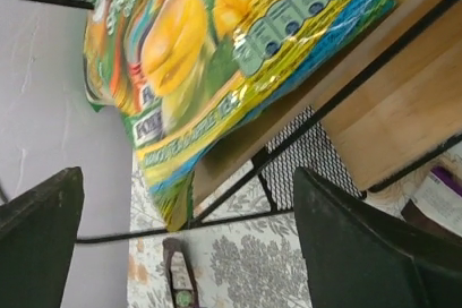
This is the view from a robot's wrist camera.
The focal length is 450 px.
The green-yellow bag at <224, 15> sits 6 centimeters from the gripper's fingertips.
